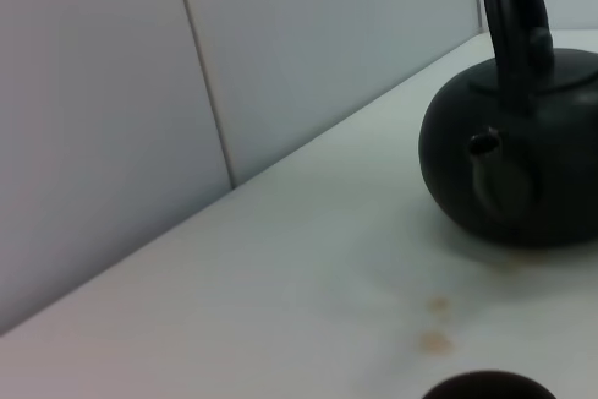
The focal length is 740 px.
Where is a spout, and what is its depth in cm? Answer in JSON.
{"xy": [502, 181], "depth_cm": 34.2}
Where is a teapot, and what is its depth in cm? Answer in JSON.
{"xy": [544, 140], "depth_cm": 34.4}
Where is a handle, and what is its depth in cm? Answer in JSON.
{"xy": [517, 17], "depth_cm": 33.8}
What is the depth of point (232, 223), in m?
0.48
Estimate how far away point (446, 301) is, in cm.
36.6
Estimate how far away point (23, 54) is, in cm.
40.4
